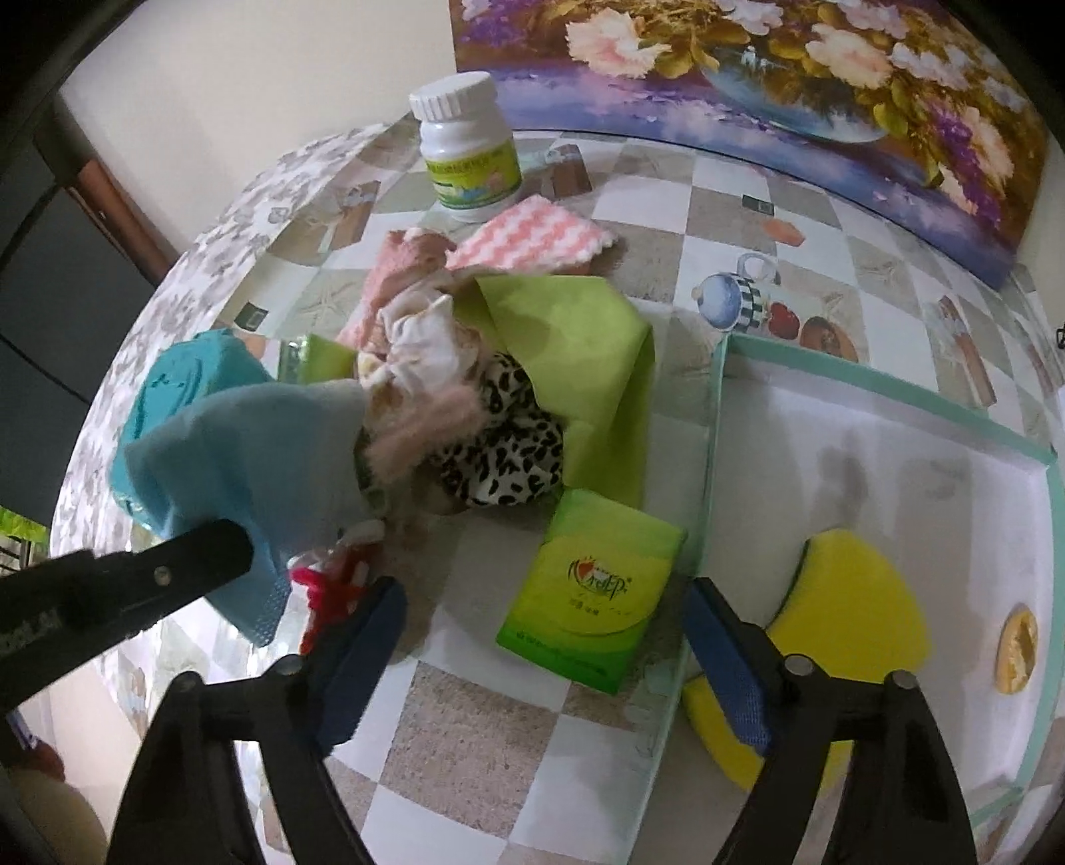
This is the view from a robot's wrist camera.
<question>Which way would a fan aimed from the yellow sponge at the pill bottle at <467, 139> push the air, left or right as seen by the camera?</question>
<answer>left</answer>
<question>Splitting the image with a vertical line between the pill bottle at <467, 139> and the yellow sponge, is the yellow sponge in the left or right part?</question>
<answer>right</answer>
